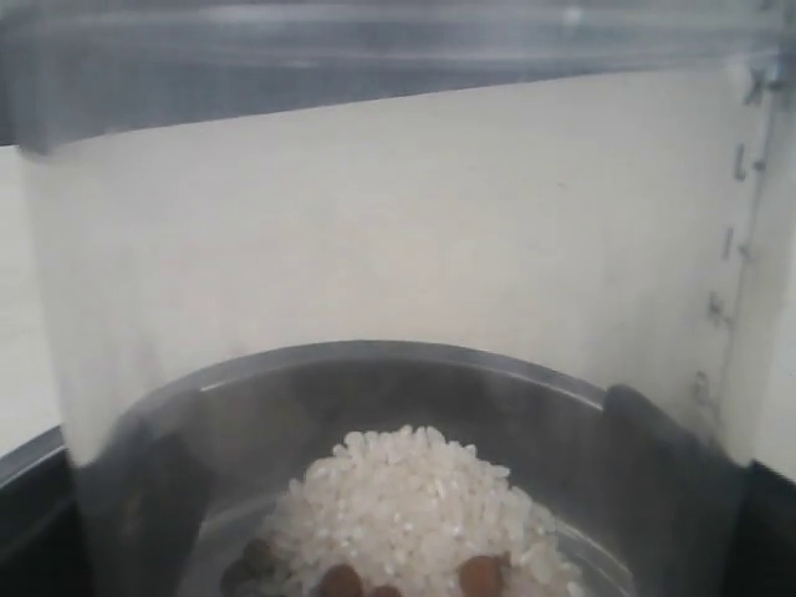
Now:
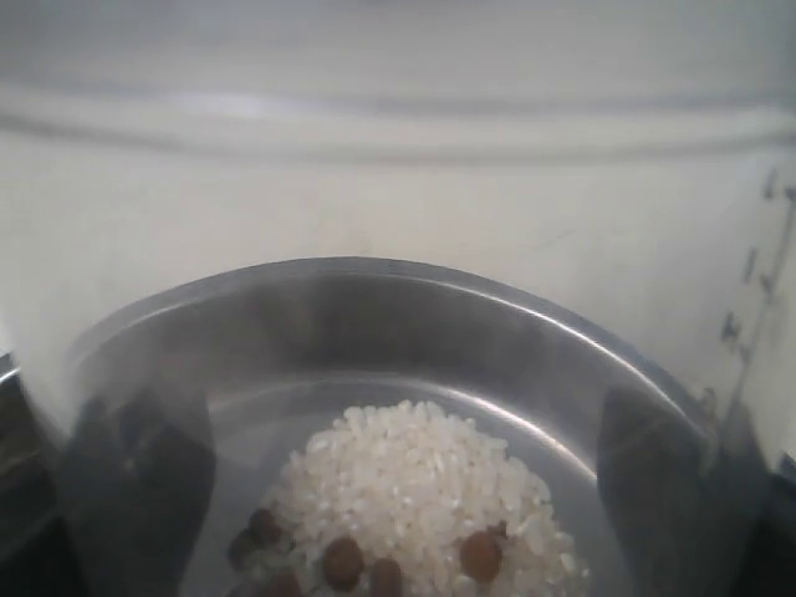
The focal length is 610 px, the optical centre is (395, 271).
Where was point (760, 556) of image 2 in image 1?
on the gripper
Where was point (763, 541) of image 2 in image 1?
on the gripper
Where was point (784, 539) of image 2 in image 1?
on the gripper
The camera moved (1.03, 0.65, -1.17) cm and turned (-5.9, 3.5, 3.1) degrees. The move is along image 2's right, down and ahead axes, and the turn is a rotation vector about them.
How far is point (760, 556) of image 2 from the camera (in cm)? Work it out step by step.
Same point in image 1: it moves with the camera, so can't triangulate
Depth ~ 6.7 cm
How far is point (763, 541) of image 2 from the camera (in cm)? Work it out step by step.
Same point in image 1: it moves with the camera, so can't triangulate
Depth ~ 7.1 cm
